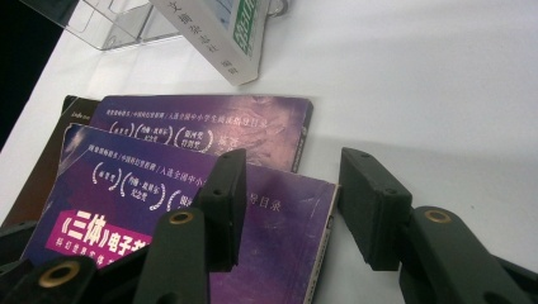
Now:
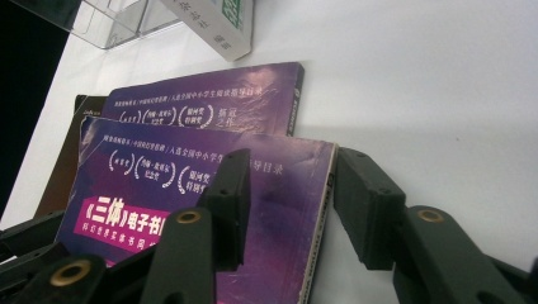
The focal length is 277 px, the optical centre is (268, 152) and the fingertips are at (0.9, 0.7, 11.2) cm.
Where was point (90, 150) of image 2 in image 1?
[73, 158]
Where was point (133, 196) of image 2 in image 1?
[117, 215]
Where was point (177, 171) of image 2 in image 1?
[166, 194]
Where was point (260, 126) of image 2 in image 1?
[262, 159]
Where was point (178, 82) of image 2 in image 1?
[177, 100]
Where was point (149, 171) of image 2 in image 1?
[136, 190]
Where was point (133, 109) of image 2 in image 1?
[126, 121]
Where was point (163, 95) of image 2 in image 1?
[159, 111]
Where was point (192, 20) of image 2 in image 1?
[200, 43]
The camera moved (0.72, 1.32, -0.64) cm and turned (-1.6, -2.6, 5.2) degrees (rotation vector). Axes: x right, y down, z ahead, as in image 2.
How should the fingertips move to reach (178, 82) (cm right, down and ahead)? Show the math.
Same point in image 1: (177, 100)
Lens distortion: small
Corrected for the turn = (177, 100) rotated by (1.6, 2.6, -5.2) degrees = (186, 101)
Shift in y = 101 − 82 = 19 px
Pixels from centre = 101 − 152 = -51 px
Depth = (focal length × move down − pixels from centre × move ahead) ÷ shift = (277 × 1.32 − (-51) × (-0.64)) ÷ 19 = (365.64 − 32.64) ÷ 19 = 333 ÷ 19 = 17.5 cm
Right of the camera = (x − centre x) × depth ÷ focal length = (178 − 268) × 17.5 ÷ 277 = -5.7 cm
Down from the camera = (y − centre y) × depth ÷ focal length = (82 − 152) × 17.5 ÷ 277 = -4.4 cm
Offset = (right, down, depth) − fingertips = (-5.7, -4.4, 17.5) − (0.9, 0.7, 11.2) = (-6.6, -5.1, 6.3) cm
Would the fingertips close on that exact spot? no
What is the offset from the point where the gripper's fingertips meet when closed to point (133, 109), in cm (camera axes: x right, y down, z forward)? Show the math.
Same point in image 1: (126, 121)
Lens distortion: small
Corrected for the turn = (126, 121) rotated by (1.6, 2.6, -5.2) degrees = (139, 126)
Shift in y = 126 − 109 = 17 px
Pixels from centre = 126 − 152 = -26 px
Depth = (focal length × move down − pixels from centre × move ahead) ÷ shift = (277 × 1.32 − (-26) × (-0.64)) ÷ 17 = (365.64 − 16.64) ÷ 17 = 349 ÷ 17 = 20.5 cm
Right of the camera = (x − centre x) × depth ÷ focal length = (133 − 268) × 20.5 ÷ 277 = -10.0 cm
Down from the camera = (y − centre y) × depth ÷ focal length = (109 − 152) × 20.5 ÷ 277 = -3.2 cm
Offset = (right, down, depth) − fingertips = (-10.0, -3.2, 20.5) − (0.9, 0.7, 11.2) = (-10.9, -3.9, 9.3) cm
Would the fingertips close on that exact spot? no
